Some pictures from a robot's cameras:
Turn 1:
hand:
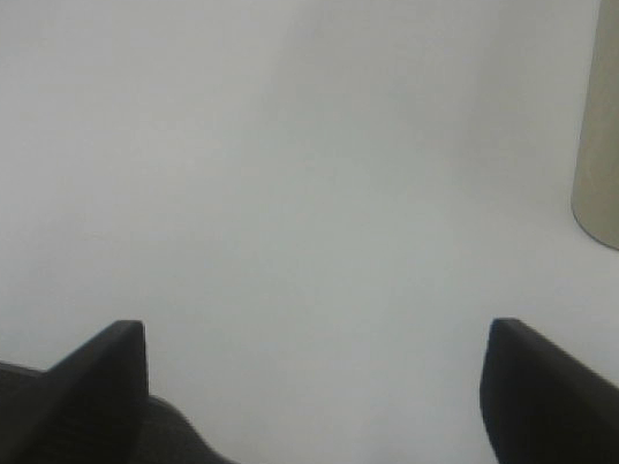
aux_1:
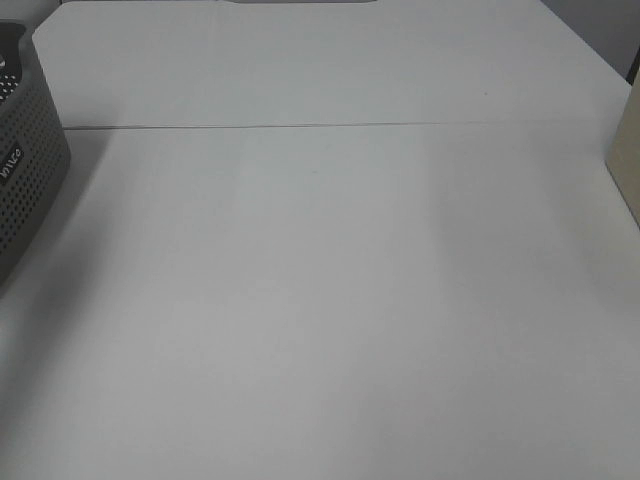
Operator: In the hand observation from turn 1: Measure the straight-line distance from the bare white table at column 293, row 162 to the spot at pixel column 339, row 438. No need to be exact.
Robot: I'd say 19 cm.
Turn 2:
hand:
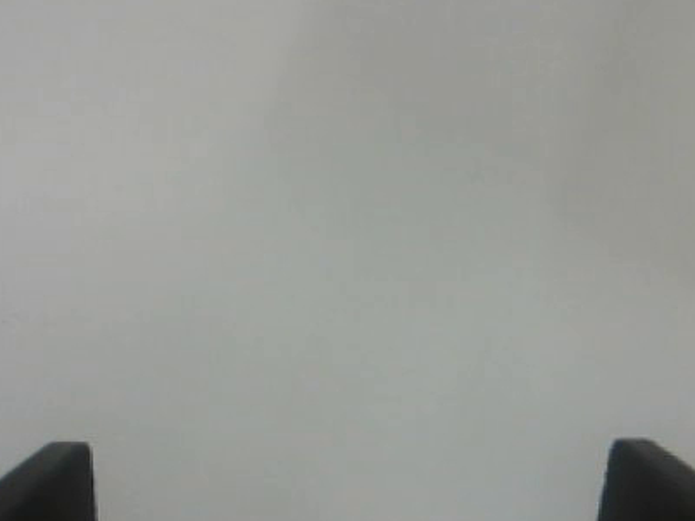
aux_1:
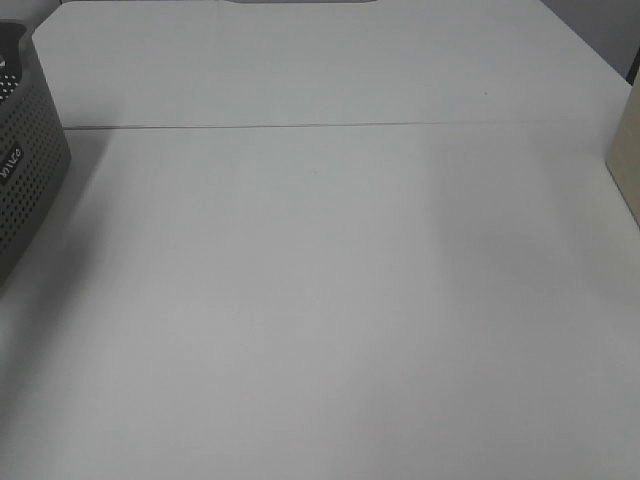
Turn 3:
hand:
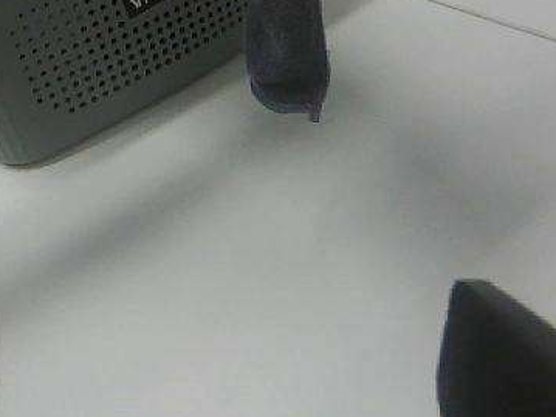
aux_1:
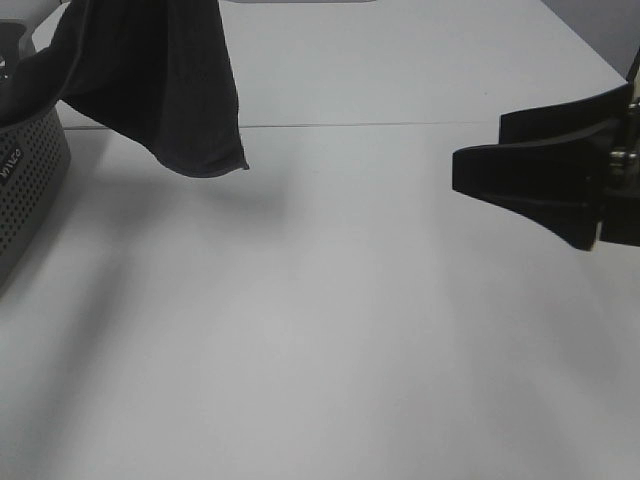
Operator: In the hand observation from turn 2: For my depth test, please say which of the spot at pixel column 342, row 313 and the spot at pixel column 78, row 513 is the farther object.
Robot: My answer is the spot at pixel column 342, row 313.
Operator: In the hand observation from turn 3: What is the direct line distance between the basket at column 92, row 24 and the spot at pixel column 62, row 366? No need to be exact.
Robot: roughly 25 cm
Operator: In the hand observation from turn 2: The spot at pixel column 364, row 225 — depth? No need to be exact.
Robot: It's about 42 cm away.
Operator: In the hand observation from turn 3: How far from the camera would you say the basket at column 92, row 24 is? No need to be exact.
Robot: 55 cm.
